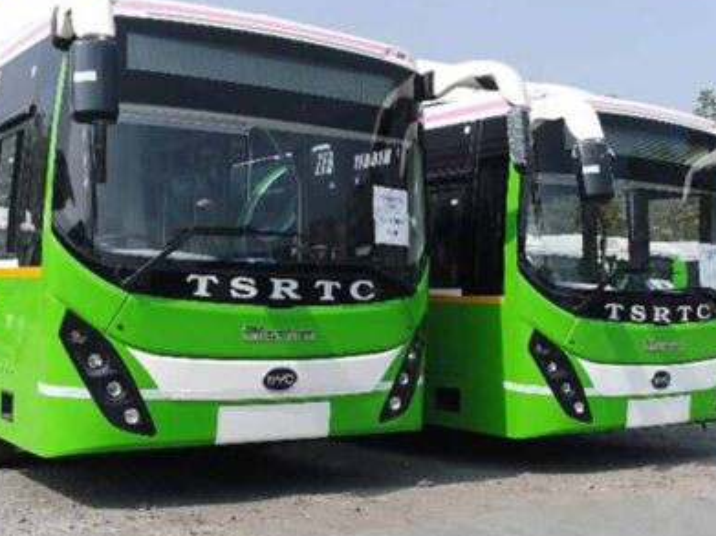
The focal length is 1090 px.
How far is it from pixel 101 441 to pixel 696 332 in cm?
502

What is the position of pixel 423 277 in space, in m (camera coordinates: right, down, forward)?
(0.47, 0.07, 7.79)

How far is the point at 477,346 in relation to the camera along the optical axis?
338 inches

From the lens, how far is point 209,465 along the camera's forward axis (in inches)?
334

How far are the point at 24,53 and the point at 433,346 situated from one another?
3955mm

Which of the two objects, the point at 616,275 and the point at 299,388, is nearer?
the point at 299,388

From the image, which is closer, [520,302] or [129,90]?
[129,90]

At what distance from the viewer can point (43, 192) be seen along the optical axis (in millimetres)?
6537

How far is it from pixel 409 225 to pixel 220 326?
65.8 inches

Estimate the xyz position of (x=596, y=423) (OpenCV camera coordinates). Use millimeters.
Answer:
(1808, 1182, 8320)

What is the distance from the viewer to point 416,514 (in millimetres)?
6712

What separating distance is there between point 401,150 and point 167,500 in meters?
2.86

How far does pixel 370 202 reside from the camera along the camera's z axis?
7.42m

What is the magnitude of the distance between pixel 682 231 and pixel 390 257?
9.49 ft

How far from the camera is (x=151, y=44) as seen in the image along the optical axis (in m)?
6.63

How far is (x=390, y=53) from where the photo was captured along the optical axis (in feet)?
25.2

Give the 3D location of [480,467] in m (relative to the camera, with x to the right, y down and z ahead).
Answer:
(0.98, 1.60, 8.78)

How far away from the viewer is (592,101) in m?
8.63

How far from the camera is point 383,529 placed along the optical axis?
627cm

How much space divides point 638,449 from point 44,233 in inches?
233
